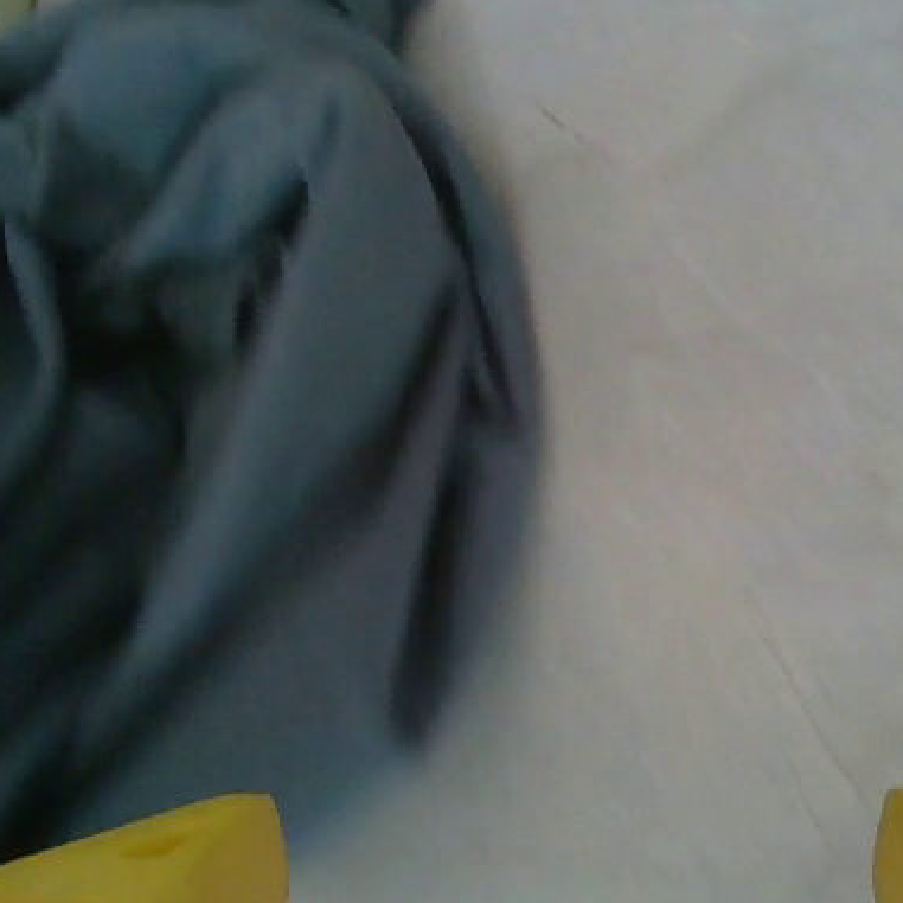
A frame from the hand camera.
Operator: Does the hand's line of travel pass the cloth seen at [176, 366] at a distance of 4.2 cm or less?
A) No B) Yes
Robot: A
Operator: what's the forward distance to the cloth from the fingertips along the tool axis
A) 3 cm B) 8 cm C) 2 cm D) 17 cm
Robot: D
